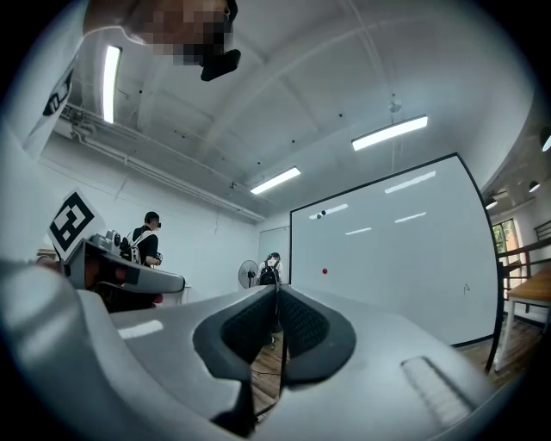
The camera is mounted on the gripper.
(1) Need to know the nearer one: pixel <283, 309> or pixel <328, 263>.
Solution: pixel <283, 309>
(2) Need to know the nearer one: pixel <231, 240> or pixel <179, 174>.
Solution: pixel <179, 174>
(3) If I'm looking through this camera, how far away is pixel <199, 186>? Measure in metres. Number only.
Solution: 2.84
(4) Depth of pixel <282, 248> from the viewer? Measure in metres. Number only.
Solution: 3.20
(5) What's the camera's distance to pixel <198, 241>? Measure in metres. Number only.
Solution: 2.78
(6) Distance, pixel <198, 241> to pixel <328, 263>? Measure in metres. Number only.
Solution: 3.00
(7) Say how far pixel <283, 309> is from pixel <199, 186>. Measure in metres. Number only.
Solution: 3.44
(8) How far would I have to move to get from pixel <179, 174> to pixel <231, 240> in a straight line? Measure in metres. Number only.
Solution: 2.12
